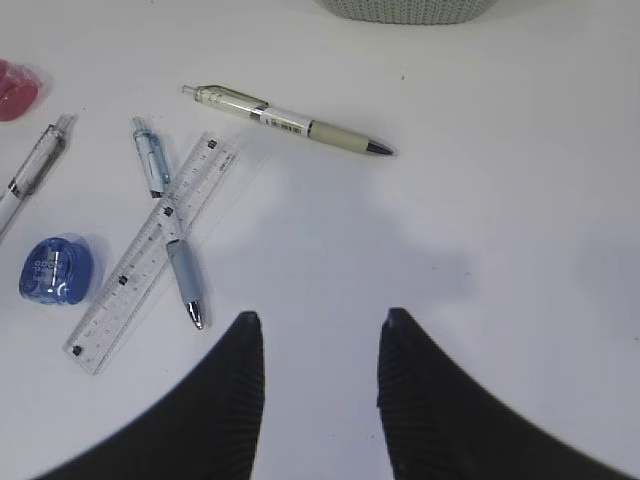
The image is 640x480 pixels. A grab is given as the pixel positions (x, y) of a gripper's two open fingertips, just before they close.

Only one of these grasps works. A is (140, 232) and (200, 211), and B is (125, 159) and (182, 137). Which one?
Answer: A

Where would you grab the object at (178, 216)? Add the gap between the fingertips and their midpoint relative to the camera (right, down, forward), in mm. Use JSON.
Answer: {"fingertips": [[140, 233], [200, 210]], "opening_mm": 41, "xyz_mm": [-95, 1, 311]}

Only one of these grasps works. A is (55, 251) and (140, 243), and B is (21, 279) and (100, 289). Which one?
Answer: B

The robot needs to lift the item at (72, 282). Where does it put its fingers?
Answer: [[0, 308], [123, 243]]

